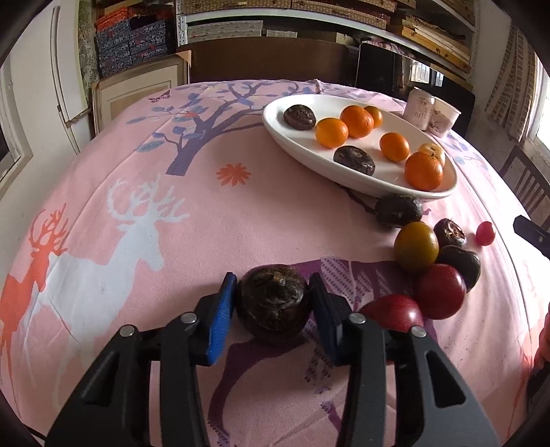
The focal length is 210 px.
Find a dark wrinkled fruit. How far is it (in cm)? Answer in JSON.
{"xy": [272, 301], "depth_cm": 9.6}
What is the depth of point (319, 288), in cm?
10.3
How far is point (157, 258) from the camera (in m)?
0.13
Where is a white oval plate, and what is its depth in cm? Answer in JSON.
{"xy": [296, 145], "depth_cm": 16.2}
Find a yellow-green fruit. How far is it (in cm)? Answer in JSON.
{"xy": [415, 246], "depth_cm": 11.7}
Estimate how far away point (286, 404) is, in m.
0.08
